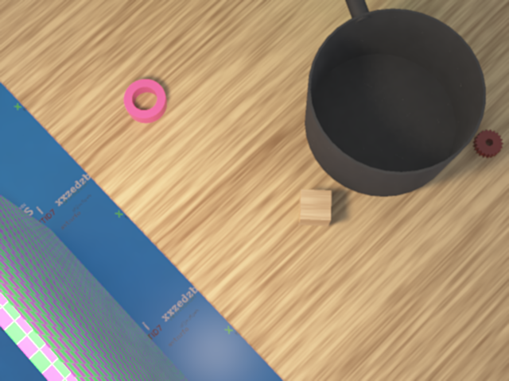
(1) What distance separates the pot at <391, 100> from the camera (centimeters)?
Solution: 93.5
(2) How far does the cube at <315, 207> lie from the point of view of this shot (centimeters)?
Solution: 86.9
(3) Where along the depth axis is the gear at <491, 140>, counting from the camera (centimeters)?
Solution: 91.4
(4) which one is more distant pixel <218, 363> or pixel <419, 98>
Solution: pixel <218, 363>
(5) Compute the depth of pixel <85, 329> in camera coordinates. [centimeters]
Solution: 100.5
